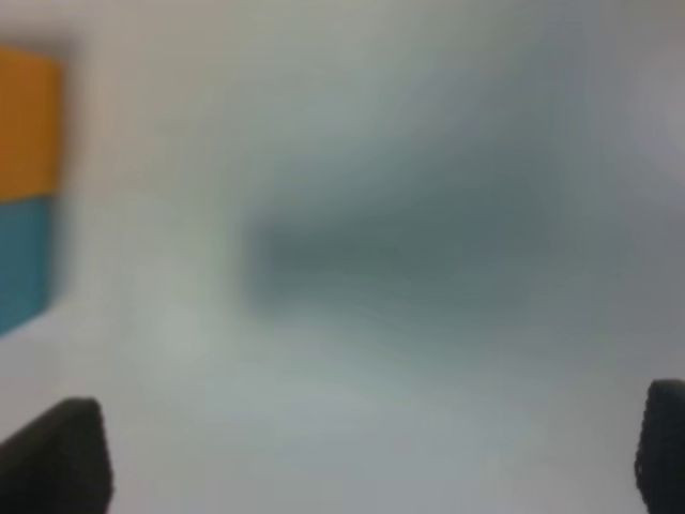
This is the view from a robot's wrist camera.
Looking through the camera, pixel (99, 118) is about 179 millimeters away.
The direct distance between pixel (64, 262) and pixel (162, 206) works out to 34 millimeters.
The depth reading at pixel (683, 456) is 104 millimeters.
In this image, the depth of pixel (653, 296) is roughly 178 millimeters.
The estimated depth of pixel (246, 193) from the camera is 178 millimeters.
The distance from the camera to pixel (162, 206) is 180 millimeters.
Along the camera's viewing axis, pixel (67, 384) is 192 millimeters out.
